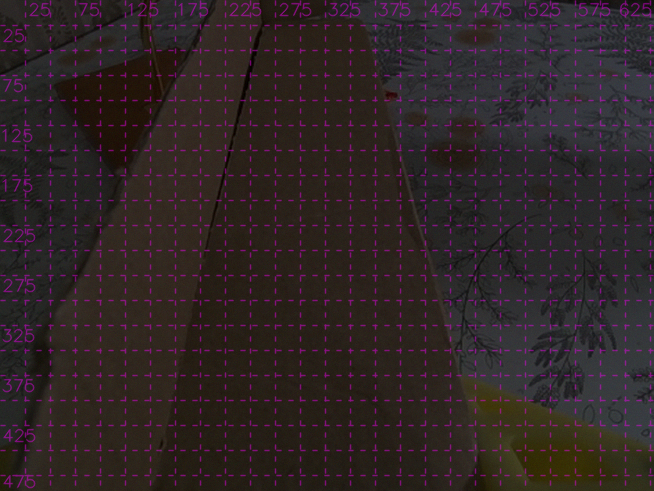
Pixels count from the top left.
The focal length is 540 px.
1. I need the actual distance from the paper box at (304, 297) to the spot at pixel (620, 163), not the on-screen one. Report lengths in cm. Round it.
It's about 36 cm.
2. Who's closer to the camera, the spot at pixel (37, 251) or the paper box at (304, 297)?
The nearer one is the paper box at (304, 297).
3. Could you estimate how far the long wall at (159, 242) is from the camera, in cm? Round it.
That's 7 cm.
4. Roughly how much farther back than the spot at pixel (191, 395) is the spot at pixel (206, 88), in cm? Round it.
Close to 3 cm.
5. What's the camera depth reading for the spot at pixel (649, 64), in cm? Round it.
It's 48 cm away.
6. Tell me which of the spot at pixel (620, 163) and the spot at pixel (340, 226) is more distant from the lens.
the spot at pixel (620, 163)
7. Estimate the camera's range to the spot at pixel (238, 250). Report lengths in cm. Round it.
About 9 cm from the camera.
